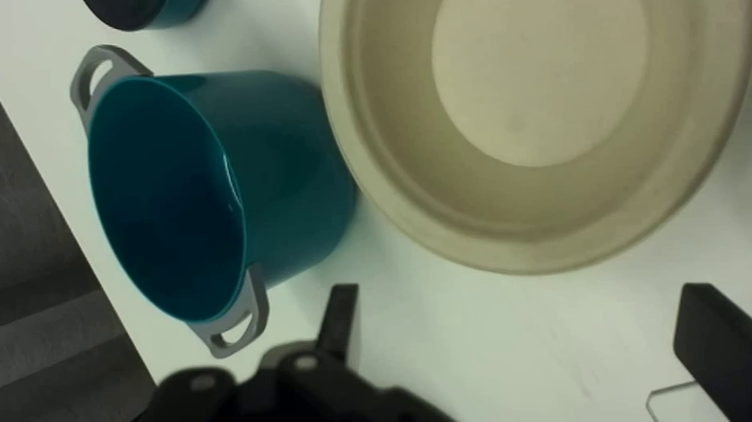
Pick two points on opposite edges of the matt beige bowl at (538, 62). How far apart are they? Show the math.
True size: about 15.1 cm
Edges: (328, 107), (739, 107)
Apparent size = 739 - 328 = 411 px
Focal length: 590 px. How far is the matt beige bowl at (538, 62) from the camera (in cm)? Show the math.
Depth = focal length * true size / apparent size = 590 * 15.1 / 411 = 21.7 cm
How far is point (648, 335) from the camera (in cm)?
23.3
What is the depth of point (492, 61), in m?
0.238
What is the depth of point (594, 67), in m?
0.216
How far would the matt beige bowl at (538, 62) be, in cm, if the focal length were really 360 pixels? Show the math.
Depth = focal length * true size / apparent size = 360 * 15.1 / 411 = 13.2 cm
